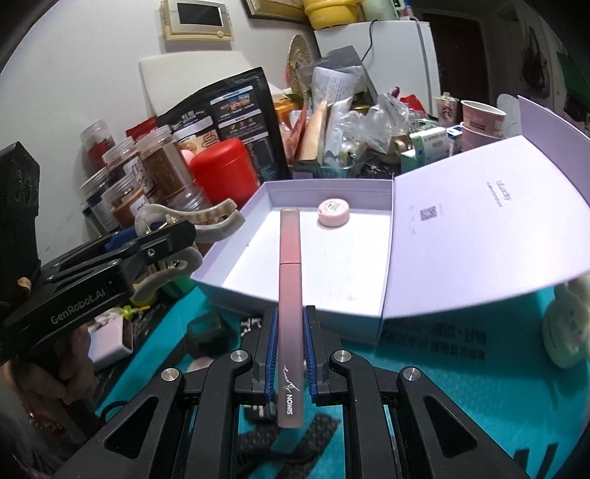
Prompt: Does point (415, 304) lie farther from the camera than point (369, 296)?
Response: no

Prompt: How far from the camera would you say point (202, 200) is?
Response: about 317 millimeters

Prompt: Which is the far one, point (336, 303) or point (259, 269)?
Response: point (259, 269)

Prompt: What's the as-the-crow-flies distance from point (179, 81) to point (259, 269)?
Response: about 481 millimeters

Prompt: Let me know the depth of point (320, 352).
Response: about 79 millimeters

